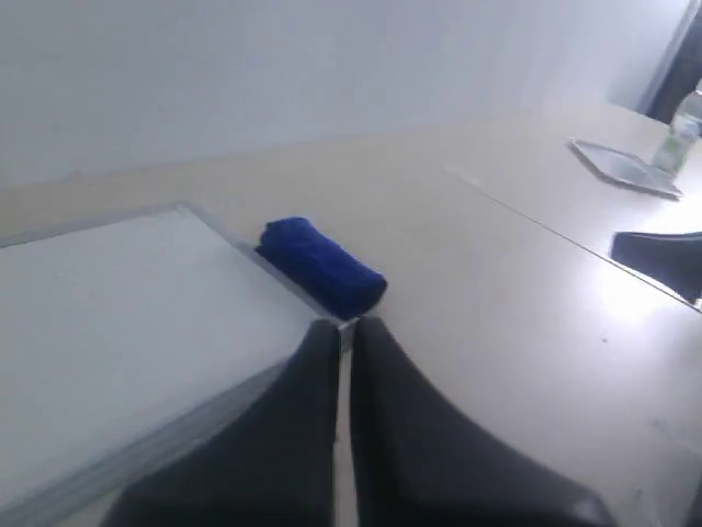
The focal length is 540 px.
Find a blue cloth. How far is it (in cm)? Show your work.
Position in the image: (313, 260)
Edge pixels: (303, 288), (336, 244)
Span in the image = √((336 - 303)² + (288 - 244)²) = 55 px
Actual span ≈ 6.2 cm
Depth = focal length × actual span / span in the image = 540 × 6.2 / 55 = 60.9 cm
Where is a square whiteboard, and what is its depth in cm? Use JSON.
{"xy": [135, 318], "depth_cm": 50.0}
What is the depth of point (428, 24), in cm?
98.3
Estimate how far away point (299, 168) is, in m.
0.841
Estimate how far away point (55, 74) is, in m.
0.605
